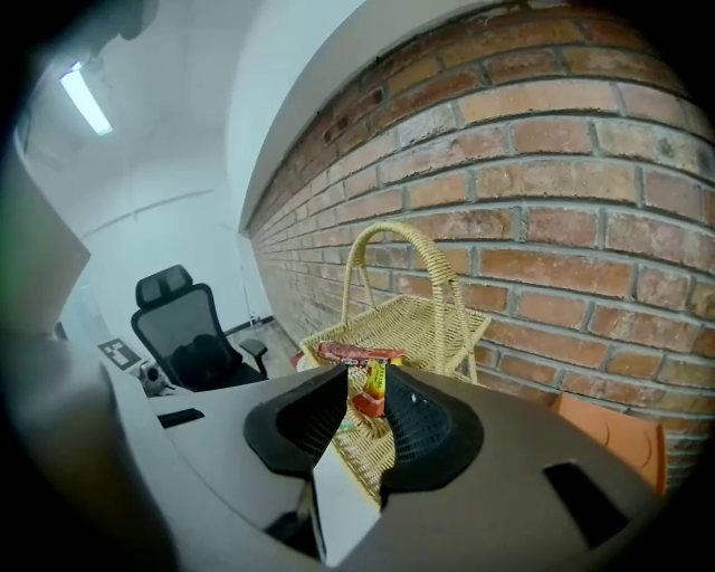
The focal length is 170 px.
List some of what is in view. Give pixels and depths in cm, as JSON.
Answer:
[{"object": "tall handle", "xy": [428, 248], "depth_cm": 12.1}, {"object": "red packet", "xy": [358, 355], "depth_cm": 18.4}, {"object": "yellow packet", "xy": [371, 387], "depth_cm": 13.3}]

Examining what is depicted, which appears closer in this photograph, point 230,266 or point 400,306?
point 400,306

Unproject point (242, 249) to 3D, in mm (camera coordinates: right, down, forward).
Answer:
(-1799, -499, 2175)

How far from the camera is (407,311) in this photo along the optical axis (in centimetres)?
28.4

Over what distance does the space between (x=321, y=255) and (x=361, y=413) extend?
0.560 meters

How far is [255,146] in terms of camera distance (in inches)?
17.60

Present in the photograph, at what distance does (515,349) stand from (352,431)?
313 mm

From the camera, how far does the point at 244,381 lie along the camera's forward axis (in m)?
0.761

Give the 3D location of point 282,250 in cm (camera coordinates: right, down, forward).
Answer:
(-51.8, -20.5, 99.6)

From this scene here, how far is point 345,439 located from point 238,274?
272.6 centimetres

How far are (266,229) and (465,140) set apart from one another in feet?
4.446

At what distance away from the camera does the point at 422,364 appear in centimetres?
17.9

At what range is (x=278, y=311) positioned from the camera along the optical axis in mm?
1878

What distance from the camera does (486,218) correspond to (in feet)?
0.672

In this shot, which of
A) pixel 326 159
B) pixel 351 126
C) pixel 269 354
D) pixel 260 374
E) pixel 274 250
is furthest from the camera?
pixel 269 354

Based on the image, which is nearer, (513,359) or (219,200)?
(513,359)

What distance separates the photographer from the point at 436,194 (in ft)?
0.815

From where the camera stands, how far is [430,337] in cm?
22.1
